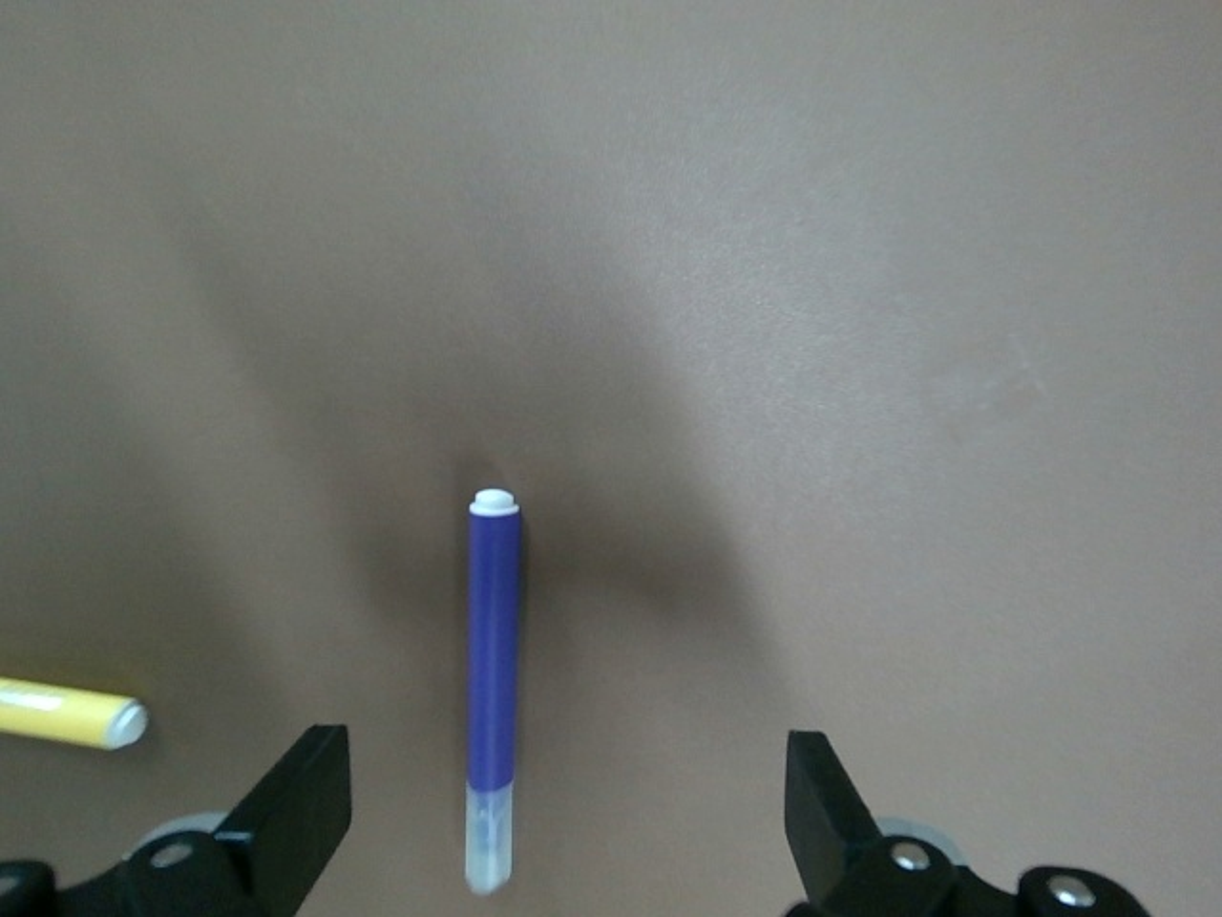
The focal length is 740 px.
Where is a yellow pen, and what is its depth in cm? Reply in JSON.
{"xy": [44, 711], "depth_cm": 24.2}
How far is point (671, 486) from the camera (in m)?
0.229
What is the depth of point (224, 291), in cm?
22.9
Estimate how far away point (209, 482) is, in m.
0.238
